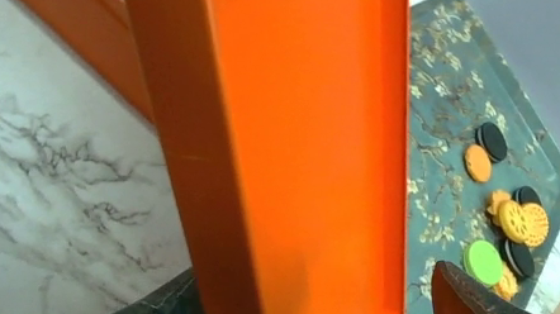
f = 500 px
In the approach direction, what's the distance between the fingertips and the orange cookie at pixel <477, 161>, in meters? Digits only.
0.295

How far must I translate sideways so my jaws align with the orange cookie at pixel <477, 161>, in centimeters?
14.6 to the right

